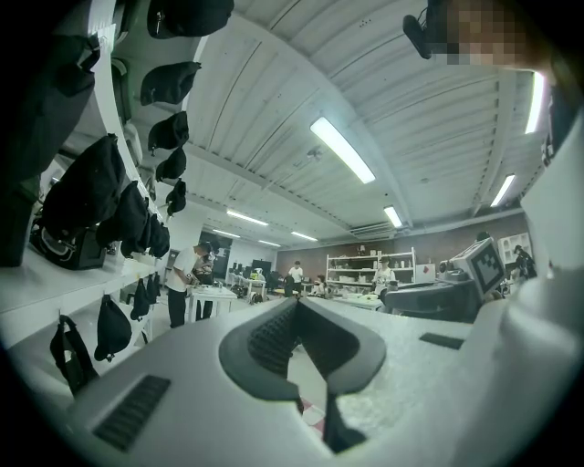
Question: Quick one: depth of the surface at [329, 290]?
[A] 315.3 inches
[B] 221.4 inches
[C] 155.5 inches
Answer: C

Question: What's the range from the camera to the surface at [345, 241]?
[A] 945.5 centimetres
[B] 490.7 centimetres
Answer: B

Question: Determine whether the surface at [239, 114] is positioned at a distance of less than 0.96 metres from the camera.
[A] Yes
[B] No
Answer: B

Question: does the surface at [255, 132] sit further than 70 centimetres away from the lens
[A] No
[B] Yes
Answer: B

